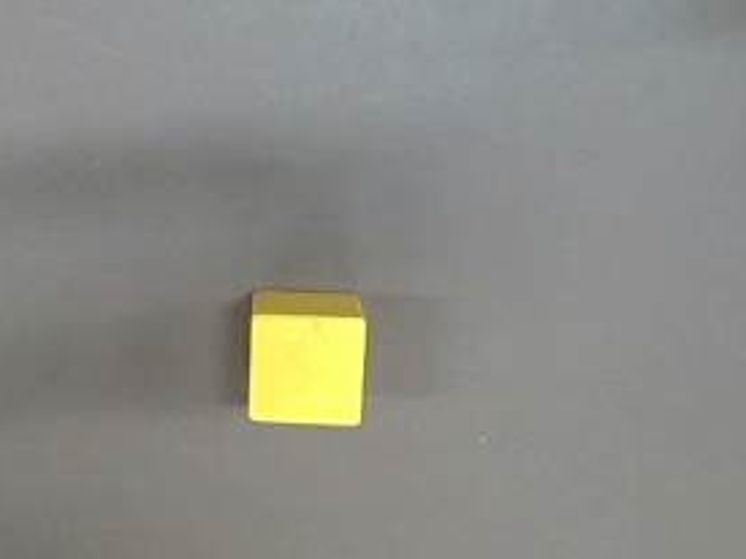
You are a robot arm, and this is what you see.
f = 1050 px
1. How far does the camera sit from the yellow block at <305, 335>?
45.4 centimetres
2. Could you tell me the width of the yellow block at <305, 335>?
4.9 centimetres
